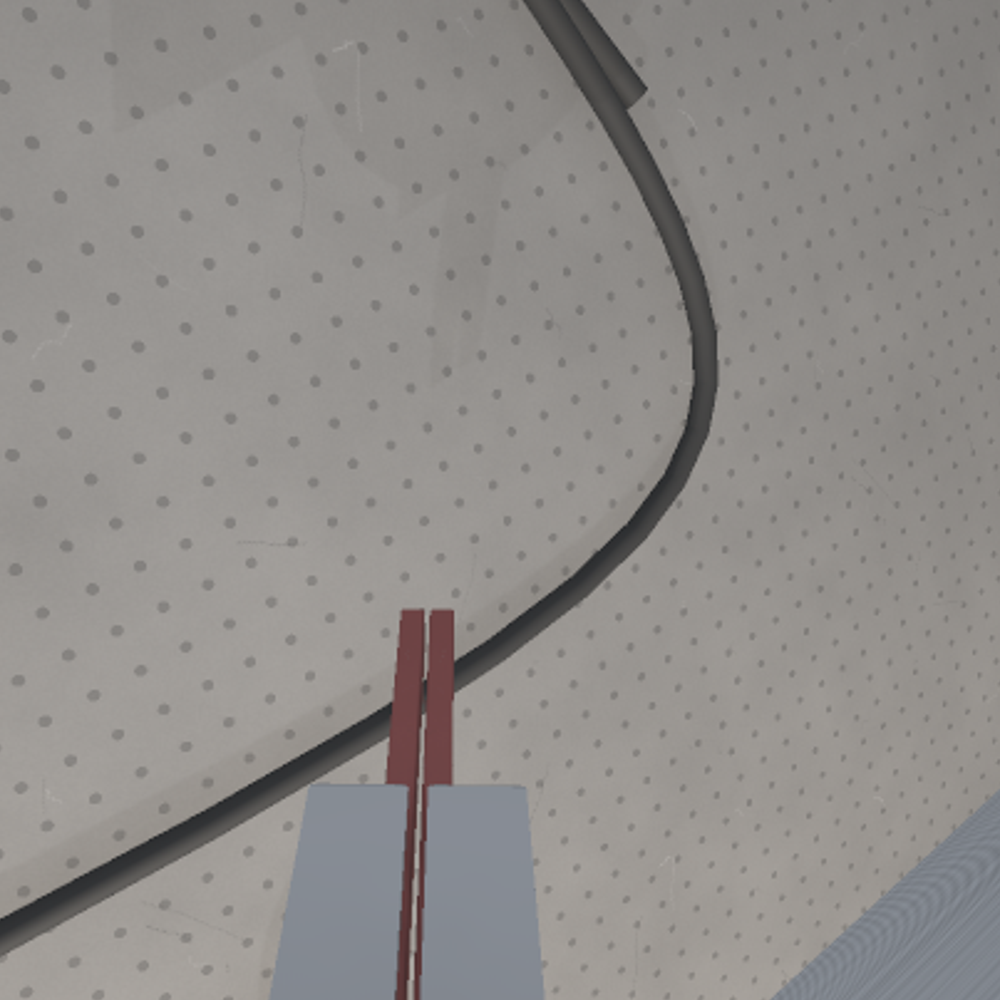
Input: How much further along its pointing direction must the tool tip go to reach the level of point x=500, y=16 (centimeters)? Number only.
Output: 10.4
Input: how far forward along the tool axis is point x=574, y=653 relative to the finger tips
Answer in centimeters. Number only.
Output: 3.6
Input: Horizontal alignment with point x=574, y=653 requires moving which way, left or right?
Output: right
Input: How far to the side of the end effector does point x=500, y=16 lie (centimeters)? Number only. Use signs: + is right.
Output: 1.7
